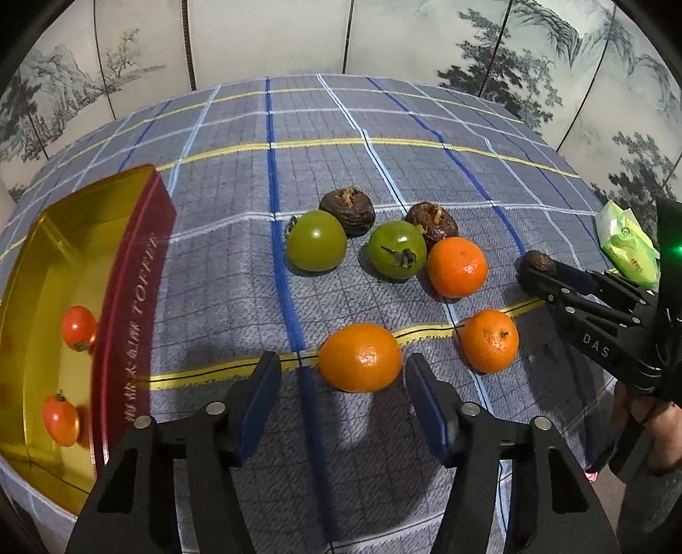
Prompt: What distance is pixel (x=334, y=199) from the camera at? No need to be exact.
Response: Approx. 170 mm.

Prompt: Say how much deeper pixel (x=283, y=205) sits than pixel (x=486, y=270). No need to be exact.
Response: Approx. 46 mm.

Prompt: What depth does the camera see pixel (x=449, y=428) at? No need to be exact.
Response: Approx. 67 mm.

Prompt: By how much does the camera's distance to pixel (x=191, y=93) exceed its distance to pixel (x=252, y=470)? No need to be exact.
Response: Approx. 253 mm.

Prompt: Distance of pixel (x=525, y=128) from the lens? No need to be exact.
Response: Approx. 439 mm.

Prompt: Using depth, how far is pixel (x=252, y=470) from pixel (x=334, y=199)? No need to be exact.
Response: Approx. 171 mm.

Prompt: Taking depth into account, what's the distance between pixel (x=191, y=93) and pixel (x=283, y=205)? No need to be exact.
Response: Approx. 451 mm.

